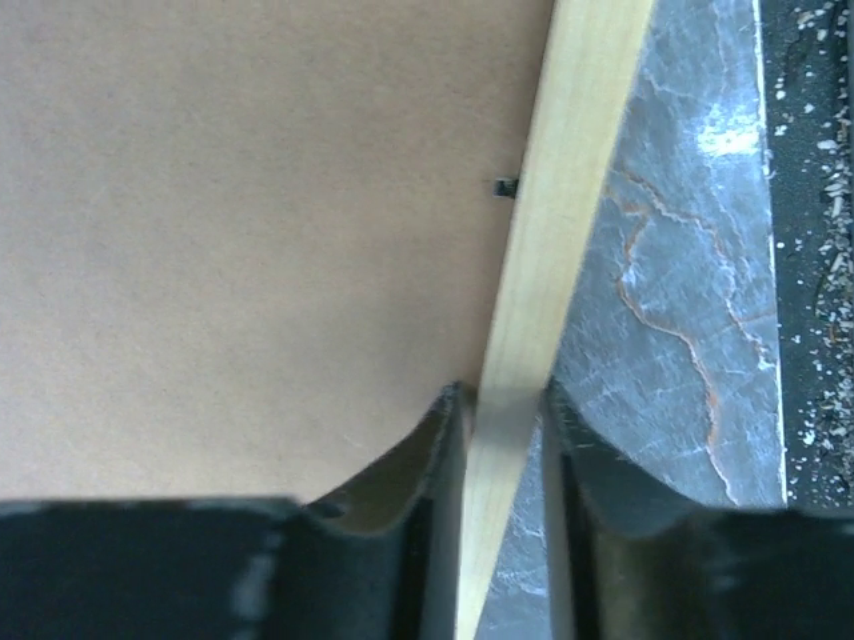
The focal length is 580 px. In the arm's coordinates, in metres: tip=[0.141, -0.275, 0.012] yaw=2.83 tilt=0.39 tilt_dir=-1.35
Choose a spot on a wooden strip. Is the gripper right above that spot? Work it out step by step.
Wooden strip: at (599, 27)
Where the gripper would land: (504, 393)
Gap right in the image ~ 0.019 m
Gap up in the image ~ 0.086 m
Image right, in the arm's axes = (cos(yaw), sin(yaw)) = (cos(2.83), sin(2.83)) = (-0.952, 0.307)
Image up, in the arm's axes = (-sin(yaw), cos(yaw)) = (-0.307, -0.952)
Move = gap right * image right + gap up * image up = 0.019 * (-0.952, 0.307) + 0.086 * (-0.307, -0.952) = (-0.044, -0.076) m
Target = tip + move = (0.141, -0.275) + (-0.044, -0.076) = (0.097, -0.351) m
Length of the move = sqrt((-0.044)**2 + (-0.076)**2) = 0.088 m
Lined up (within 0.02 m)? 0.088 >= 0.02, so no
